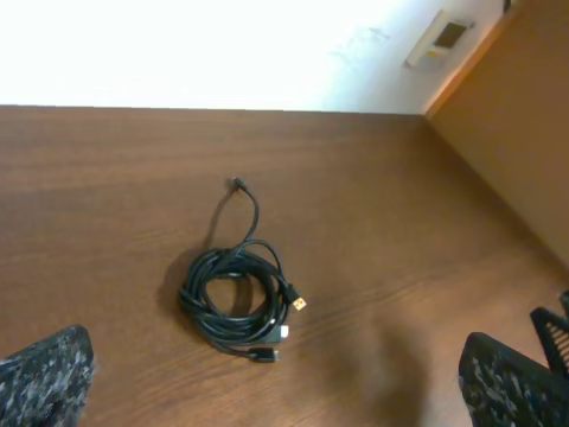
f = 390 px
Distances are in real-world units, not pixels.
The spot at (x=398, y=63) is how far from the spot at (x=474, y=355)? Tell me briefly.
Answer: ~33.4 inches
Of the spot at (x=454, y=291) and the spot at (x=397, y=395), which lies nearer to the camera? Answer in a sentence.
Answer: The spot at (x=397, y=395) is closer.
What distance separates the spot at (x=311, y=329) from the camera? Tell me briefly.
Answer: 18.3 inches or so.
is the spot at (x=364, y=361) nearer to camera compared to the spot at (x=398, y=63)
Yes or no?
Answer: yes
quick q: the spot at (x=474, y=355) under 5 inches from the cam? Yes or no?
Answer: yes
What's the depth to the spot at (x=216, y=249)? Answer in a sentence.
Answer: The spot at (x=216, y=249) sits about 17.8 inches away.
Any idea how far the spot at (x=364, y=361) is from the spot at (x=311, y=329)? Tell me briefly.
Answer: Around 3.0 inches, point to point.
